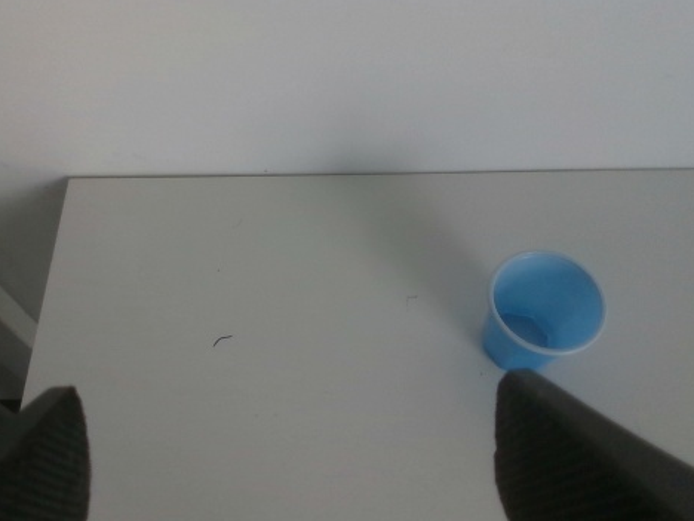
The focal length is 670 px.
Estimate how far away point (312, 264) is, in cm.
53.5
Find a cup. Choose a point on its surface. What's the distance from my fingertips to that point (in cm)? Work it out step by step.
Where the fingertips would meet: at (297, 429), depth ≈ 11.9 cm
Cup: at (547, 303), depth ≈ 47.5 cm
Ahead = object depth − fingertip depth = 47.5 − 11.9 = 35.6 cm
Right of the fingertips ≈ 18.8 cm
Down from the fingertips ≈ 0.4 cm
Straight-line distance = √(ahead² + right² + down²) = √(35.6² + 18.8² + 0.4²) = 40.3 cm
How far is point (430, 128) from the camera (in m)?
0.516
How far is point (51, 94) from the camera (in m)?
0.487
